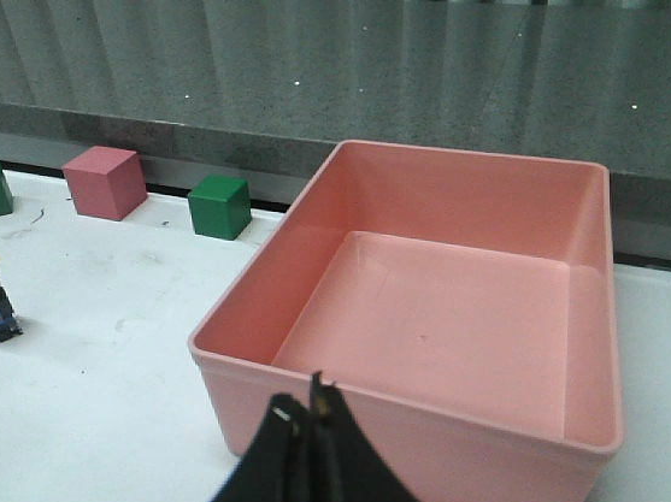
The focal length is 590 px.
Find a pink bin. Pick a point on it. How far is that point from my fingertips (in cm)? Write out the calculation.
Where the fingertips would meet: at (311, 437), depth: about 11.7 cm
Pink bin: at (437, 277), depth: about 55.9 cm
Ahead = object depth - fingertip depth = 55.9 - 11.7 = 44.2 cm
Right of the fingertips: about 13.0 cm
Down from the fingertips: about -3.0 cm
Total distance = sqrt(ahead^2 + right^2 + down^2) = sqrt(44.2^2 + 13.0^2 + (-3.0)^2) = 46.2 cm
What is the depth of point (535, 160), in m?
0.525
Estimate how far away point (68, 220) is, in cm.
69.0
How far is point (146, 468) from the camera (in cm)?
41.3
